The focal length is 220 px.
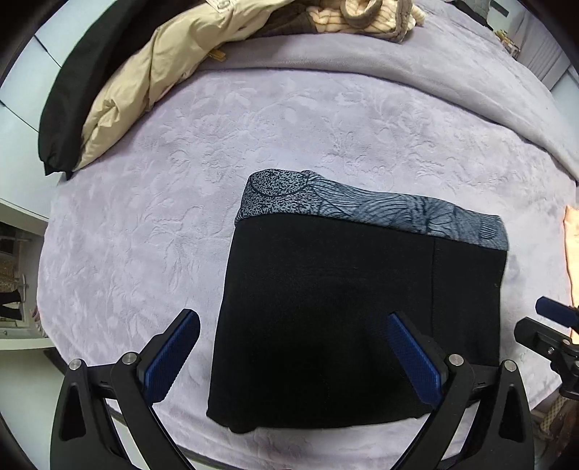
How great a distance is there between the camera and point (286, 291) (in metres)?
0.154

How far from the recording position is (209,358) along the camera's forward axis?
7.21 inches

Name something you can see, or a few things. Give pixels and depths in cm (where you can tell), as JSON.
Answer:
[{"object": "beige jacket", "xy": [152, 79]}, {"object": "lilac blanket", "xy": [180, 216], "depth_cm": 21.8}, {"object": "grey-blue patterned band", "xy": [362, 209]}, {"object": "black garment", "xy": [72, 108]}, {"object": "black pants", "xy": [347, 310], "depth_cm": 14.8}]

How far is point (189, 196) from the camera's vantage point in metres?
0.222

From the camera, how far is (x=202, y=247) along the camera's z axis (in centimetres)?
21.0

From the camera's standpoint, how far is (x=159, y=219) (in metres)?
0.221

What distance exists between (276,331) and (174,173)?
0.687 ft

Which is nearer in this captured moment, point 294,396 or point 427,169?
point 294,396

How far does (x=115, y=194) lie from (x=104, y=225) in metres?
0.046

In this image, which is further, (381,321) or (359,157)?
(359,157)

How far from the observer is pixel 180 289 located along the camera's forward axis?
0.203 m

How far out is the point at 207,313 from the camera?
196mm

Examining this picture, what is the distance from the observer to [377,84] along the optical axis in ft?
0.805

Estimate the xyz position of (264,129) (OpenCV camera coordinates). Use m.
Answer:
(-0.032, -0.140, 0.244)

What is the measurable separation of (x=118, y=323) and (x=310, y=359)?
0.753ft

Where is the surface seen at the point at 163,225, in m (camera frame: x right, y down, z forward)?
(-0.141, -0.022, 0.219)

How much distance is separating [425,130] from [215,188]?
269mm
